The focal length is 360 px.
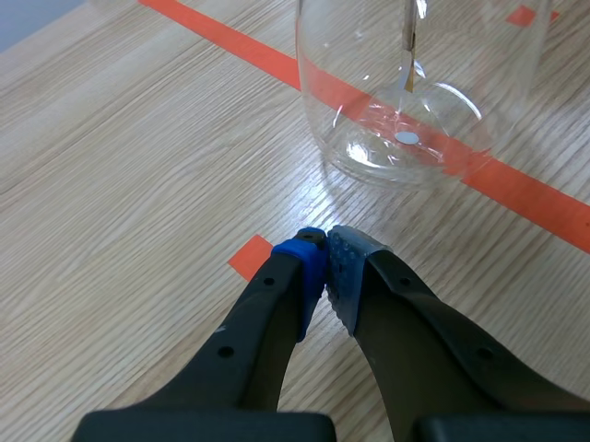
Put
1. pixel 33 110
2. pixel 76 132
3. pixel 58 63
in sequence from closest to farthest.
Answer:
1. pixel 76 132
2. pixel 33 110
3. pixel 58 63

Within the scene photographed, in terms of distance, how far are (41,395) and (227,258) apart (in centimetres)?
9.8

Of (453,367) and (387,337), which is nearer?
(453,367)

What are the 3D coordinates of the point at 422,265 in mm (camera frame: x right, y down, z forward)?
(51, 15, 148)

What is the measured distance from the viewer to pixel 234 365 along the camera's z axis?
6.4 centimetres

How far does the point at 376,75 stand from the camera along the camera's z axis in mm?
212

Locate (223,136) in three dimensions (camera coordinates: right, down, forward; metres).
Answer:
(-0.044, -0.054, 0.213)

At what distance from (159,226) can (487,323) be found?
0.157 metres

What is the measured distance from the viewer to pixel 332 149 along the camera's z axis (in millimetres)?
190

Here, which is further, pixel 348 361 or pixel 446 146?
pixel 446 146

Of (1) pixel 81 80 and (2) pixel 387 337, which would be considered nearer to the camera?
(2) pixel 387 337

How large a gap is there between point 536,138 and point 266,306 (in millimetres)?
157

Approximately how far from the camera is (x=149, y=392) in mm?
145

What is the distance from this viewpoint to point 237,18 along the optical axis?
0.926 ft

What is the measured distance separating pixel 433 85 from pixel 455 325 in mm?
165

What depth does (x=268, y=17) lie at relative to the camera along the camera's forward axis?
274 mm

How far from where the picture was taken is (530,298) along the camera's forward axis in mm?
132

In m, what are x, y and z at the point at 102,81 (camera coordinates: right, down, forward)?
(-0.151, -0.114, 0.278)

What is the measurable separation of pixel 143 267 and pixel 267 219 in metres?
0.066

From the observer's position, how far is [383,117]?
0.634 feet

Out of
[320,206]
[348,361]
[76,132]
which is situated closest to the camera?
[348,361]

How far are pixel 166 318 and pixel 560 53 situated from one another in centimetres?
24.0

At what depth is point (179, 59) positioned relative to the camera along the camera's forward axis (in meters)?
0.270
